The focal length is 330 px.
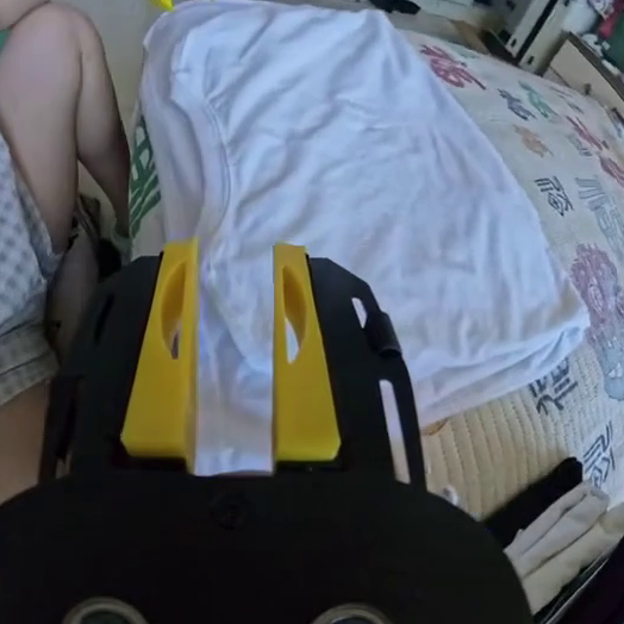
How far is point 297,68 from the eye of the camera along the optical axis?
32.6 cm

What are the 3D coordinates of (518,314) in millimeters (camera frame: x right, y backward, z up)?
(215, -321, -11)

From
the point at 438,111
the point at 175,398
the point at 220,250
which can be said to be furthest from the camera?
the point at 438,111

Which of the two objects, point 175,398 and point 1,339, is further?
point 1,339

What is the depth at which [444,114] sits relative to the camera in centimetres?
40.1

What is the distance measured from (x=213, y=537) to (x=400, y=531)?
1.19 inches

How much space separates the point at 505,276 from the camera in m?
0.331

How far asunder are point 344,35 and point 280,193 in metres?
0.358

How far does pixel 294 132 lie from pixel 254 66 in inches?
4.44

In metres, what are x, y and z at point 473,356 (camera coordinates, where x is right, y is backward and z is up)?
(0.136, -0.271, -0.040)

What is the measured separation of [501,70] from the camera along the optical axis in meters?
0.565

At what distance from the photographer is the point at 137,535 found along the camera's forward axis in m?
0.042

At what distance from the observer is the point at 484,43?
4.807ft

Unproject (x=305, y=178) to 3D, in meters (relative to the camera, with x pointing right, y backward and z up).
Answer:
(-0.003, -0.272, 0.113)

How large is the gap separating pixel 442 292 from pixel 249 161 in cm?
19.7

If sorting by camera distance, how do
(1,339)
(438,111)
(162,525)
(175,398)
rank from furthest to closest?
1. (438,111)
2. (1,339)
3. (175,398)
4. (162,525)

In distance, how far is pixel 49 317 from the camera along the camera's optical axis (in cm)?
50.2

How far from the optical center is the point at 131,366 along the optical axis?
0.070 m

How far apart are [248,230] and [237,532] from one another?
218 millimetres

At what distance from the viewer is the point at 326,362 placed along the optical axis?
0.080 meters

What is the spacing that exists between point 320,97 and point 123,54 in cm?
125.2

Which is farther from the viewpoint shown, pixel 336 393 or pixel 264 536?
pixel 336 393

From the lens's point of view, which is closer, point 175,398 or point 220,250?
point 175,398
